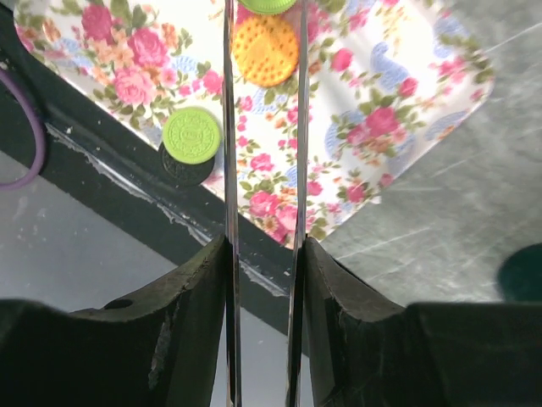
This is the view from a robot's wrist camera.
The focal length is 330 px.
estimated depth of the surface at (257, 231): 32.7 centimeters
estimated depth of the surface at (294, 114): 26.5 centimeters
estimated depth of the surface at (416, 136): 26.4 centimeters
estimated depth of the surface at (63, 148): 30.0 centimeters
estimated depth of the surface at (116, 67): 26.2 centimeters
